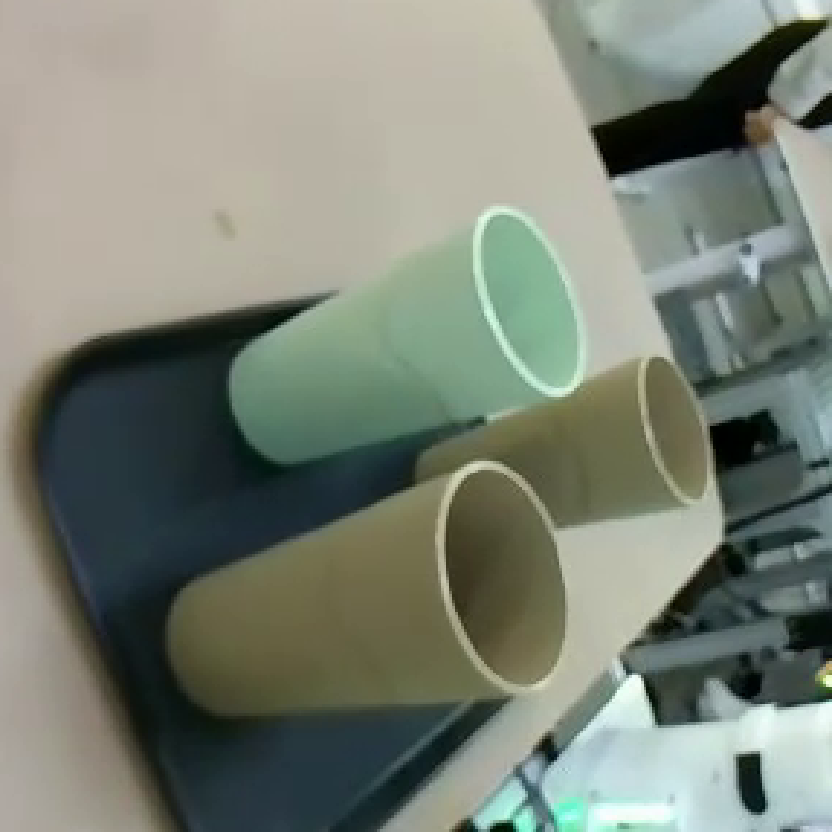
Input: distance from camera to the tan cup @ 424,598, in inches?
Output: Approx. 13.8 inches
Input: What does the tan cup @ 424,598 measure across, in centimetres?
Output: Approx. 7.0 centimetres
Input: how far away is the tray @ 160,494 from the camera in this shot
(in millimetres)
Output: Approx. 457 millimetres
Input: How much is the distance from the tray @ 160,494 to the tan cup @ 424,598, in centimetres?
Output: Approx. 16.8 centimetres
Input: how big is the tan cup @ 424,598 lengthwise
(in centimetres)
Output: Approx. 16.4 centimetres
